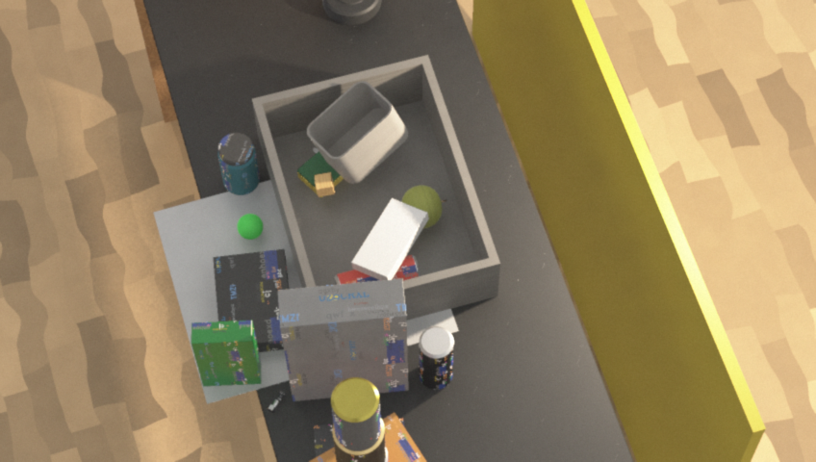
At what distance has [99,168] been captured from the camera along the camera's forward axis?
3.912 m

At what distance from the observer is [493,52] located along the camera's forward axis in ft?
12.753

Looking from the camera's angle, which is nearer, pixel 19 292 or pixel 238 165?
pixel 238 165

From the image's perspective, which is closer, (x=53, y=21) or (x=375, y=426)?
(x=375, y=426)

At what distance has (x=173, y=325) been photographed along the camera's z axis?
3.744m

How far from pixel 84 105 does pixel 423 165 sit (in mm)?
1168

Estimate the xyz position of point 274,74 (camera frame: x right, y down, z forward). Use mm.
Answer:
(-230, -269, 3173)

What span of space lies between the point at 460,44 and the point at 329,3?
23.8 cm

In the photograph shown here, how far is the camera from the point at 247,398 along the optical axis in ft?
12.039

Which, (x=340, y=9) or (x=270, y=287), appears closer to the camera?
(x=270, y=287)

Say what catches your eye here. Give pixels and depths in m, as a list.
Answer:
- bin (357,132): 3.059 m
- can (356,414): 2.499 m

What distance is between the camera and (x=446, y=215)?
3041mm

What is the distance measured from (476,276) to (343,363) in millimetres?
265

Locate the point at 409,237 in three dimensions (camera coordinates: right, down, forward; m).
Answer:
(0.002, 0.010, 2.932)

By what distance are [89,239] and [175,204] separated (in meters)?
0.192

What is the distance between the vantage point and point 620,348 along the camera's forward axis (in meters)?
3.477

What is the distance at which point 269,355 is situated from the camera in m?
2.932

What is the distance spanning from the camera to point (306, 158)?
309.2 centimetres
